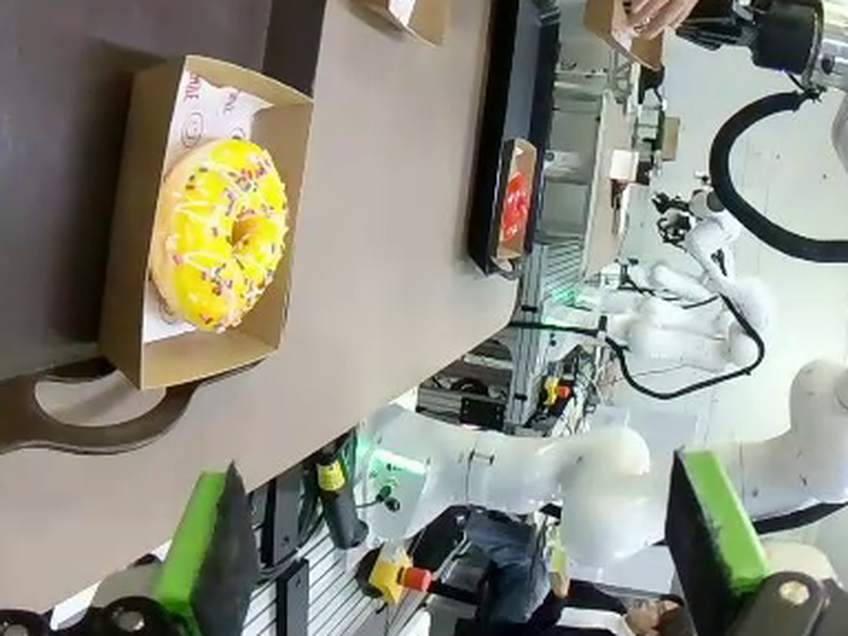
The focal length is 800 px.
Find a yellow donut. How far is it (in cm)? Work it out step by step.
Position in the image: (221, 235)
Endpoints: (204, 330), (235, 138)
Apparent span = √((235 − 204)² + (330 − 138)²) = 194 px
Physical span ≈ 9.3 cm
Depth = focal length × physical span ÷ apparent span = 800 × 9.3 ÷ 194 = 38.4 cm
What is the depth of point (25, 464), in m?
0.29
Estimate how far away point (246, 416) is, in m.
0.48
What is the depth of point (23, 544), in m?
0.29
